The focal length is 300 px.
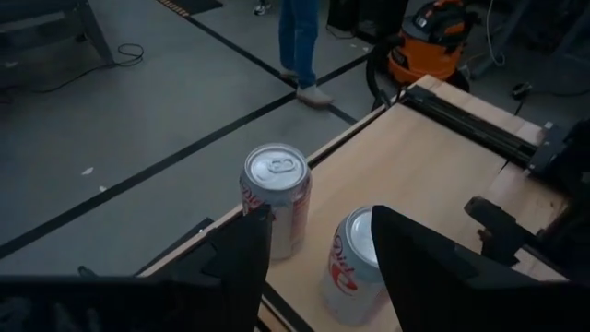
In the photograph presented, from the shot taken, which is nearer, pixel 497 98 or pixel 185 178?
pixel 185 178

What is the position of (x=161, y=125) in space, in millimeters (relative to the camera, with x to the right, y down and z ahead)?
(-860, -274, 1891)

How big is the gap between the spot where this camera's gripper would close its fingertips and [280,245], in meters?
0.20

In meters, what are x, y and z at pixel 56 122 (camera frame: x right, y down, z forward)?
(-1.512, -0.295, 1.856)

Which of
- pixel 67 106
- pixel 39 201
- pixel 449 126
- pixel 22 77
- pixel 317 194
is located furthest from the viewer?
pixel 22 77

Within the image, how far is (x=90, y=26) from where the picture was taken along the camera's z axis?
207.2 cm

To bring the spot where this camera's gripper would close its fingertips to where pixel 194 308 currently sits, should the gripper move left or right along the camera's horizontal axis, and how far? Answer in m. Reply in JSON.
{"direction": "left", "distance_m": 0.025}

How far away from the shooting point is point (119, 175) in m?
1.61

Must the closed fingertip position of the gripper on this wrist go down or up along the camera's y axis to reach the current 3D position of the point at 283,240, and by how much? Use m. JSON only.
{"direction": "down", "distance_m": 0.051}

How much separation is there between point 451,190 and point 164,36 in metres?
2.92

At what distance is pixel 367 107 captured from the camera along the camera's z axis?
218.5 cm

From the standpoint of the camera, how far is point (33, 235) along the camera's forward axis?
1.36 meters

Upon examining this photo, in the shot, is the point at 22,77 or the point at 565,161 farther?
the point at 22,77

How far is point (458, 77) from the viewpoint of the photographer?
2.33m

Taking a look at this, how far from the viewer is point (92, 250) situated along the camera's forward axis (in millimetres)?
1325

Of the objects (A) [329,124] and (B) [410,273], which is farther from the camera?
(A) [329,124]

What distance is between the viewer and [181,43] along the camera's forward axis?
2.60 meters

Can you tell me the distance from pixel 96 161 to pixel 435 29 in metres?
2.28

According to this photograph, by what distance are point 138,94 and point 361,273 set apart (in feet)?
7.52

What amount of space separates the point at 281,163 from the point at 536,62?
3628mm

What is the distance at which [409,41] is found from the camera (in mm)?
2127

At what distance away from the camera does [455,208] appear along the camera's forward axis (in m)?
0.39

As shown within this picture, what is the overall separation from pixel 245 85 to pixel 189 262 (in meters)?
2.31

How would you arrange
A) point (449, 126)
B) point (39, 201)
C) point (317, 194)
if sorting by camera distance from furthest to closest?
point (39, 201) > point (449, 126) > point (317, 194)

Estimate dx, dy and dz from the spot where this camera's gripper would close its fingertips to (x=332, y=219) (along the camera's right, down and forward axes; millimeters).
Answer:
(33, 43, 259)

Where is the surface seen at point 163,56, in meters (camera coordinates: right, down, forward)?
(-1.097, -0.923, 2.437)

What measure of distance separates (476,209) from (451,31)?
2.16m
